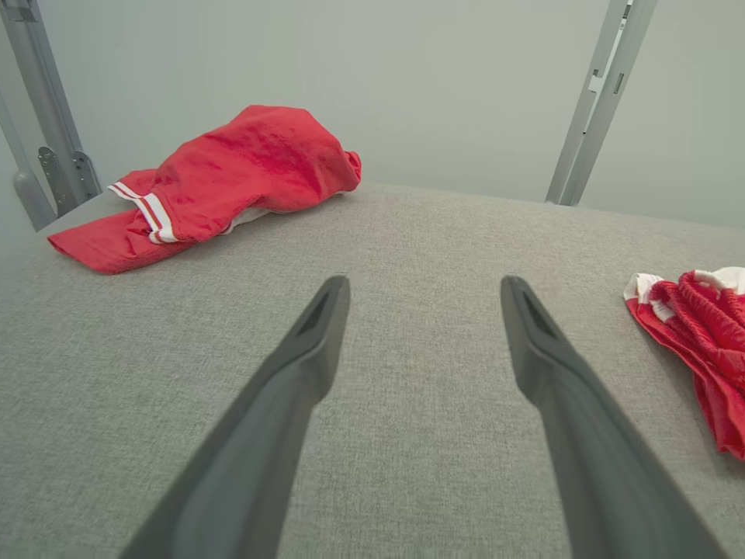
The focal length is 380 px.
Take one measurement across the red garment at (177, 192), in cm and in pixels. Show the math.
Actual span ≈ 24.1 cm
Opposite edges: (48, 238), (334, 137)
Span in pixels = √((334 - 48)² + (238 - 137)²) = 303 px
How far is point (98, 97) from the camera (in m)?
0.680
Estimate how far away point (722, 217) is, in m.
0.802
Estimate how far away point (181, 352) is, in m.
0.223
